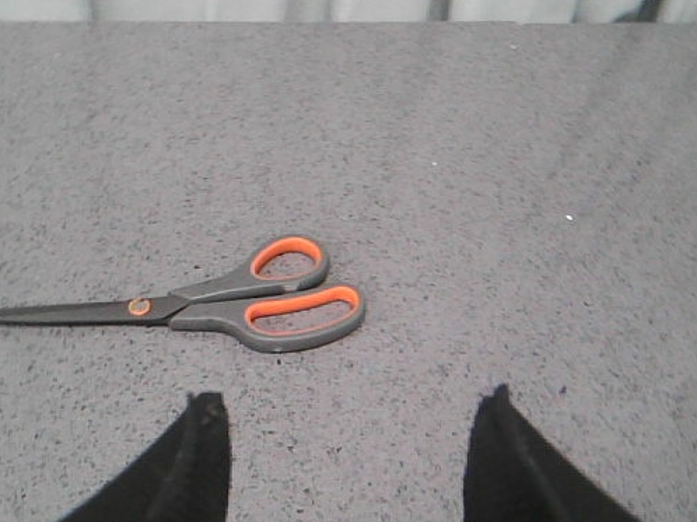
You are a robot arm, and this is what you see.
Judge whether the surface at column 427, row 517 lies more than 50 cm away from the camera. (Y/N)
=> N
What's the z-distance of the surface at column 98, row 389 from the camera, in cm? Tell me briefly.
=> Around 33.6 cm.
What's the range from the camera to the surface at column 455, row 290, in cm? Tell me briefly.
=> About 41.3 cm.
